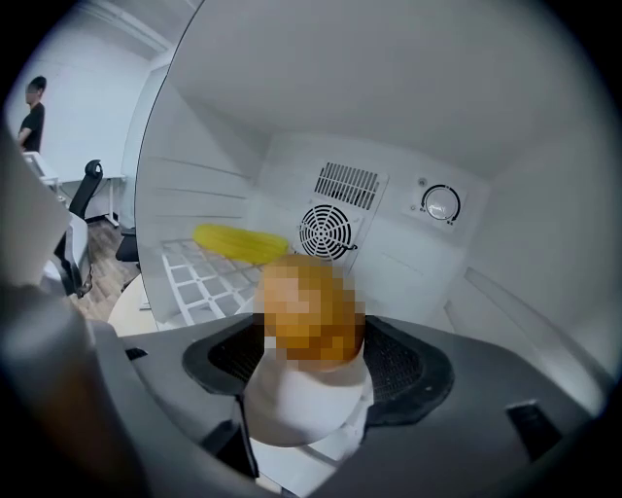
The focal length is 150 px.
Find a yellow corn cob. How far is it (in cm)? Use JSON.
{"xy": [256, 248], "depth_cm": 21.0}
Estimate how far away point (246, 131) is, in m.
0.191
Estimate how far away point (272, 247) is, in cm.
21.2
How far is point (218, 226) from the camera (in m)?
0.212
